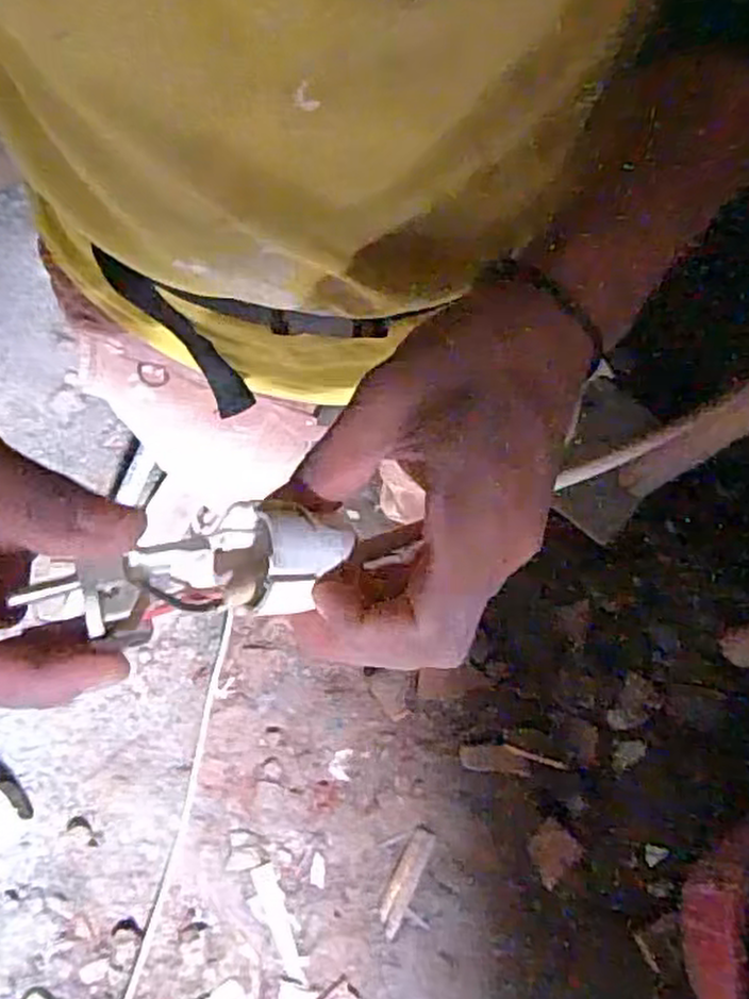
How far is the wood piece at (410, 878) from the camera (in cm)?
113.4
